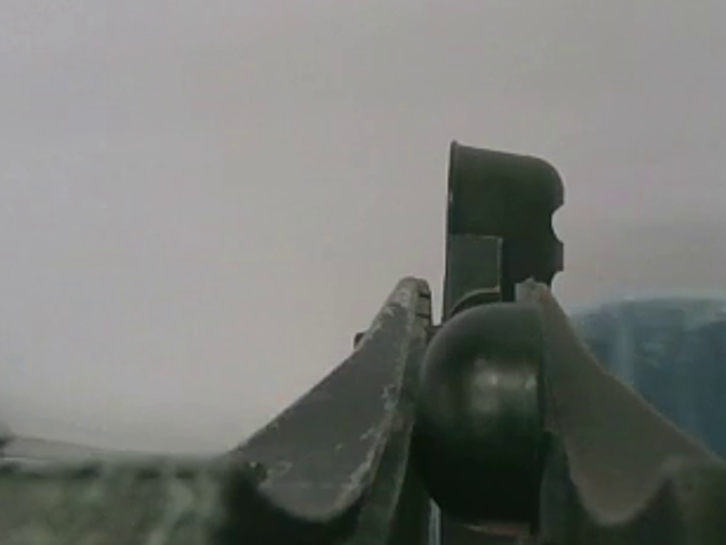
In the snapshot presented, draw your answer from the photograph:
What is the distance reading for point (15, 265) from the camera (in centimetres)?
83.4

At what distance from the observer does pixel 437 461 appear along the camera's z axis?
104mm

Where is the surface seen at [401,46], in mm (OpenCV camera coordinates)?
(23, -130, 519)

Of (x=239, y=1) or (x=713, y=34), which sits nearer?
(x=713, y=34)

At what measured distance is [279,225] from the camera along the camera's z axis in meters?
0.66

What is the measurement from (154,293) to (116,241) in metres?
0.05

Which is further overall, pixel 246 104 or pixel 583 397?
pixel 246 104

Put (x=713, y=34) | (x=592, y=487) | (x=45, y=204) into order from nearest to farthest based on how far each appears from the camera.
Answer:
(x=592, y=487)
(x=713, y=34)
(x=45, y=204)

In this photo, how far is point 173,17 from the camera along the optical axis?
58.4cm

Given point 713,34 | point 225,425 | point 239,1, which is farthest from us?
point 225,425

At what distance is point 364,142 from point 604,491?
1.690ft

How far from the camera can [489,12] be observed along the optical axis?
481 mm

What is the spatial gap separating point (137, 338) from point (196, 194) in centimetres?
19.8

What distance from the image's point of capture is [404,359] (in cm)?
10.9

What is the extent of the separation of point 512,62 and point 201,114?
230 millimetres

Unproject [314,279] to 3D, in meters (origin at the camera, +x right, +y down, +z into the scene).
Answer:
(-0.033, 0.004, 0.674)

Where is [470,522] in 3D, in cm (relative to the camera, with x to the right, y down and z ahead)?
(1.2, 2.8, 10.6)

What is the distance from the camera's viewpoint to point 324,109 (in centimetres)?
57.3

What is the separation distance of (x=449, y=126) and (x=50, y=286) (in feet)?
1.45

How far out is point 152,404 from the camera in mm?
878

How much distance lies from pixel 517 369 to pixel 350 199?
0.51 meters

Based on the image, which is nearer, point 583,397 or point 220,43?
point 583,397

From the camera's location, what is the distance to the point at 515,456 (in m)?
0.10
